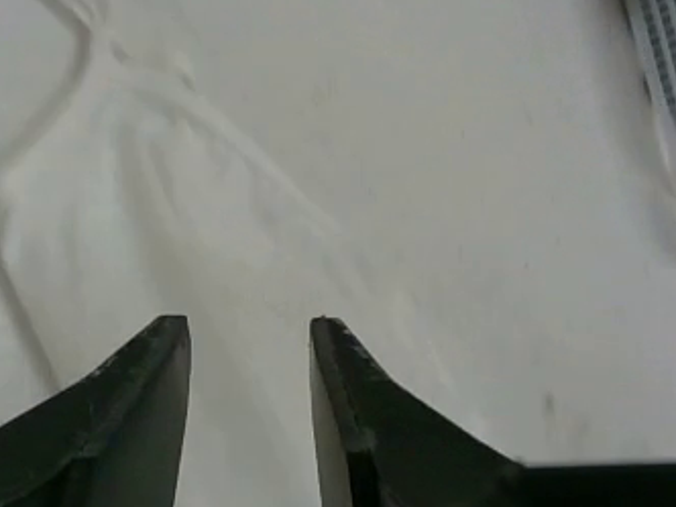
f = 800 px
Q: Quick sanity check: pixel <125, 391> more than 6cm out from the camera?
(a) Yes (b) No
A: (a)
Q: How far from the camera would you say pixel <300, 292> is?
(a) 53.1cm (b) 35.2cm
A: (b)
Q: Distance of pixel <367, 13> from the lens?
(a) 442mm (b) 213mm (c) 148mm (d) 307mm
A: (a)
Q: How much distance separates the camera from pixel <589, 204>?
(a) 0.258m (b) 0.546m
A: (b)
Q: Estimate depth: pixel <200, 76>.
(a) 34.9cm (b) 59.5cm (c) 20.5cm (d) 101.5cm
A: (a)
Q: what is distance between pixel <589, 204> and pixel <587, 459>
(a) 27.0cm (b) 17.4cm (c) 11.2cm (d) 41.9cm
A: (b)
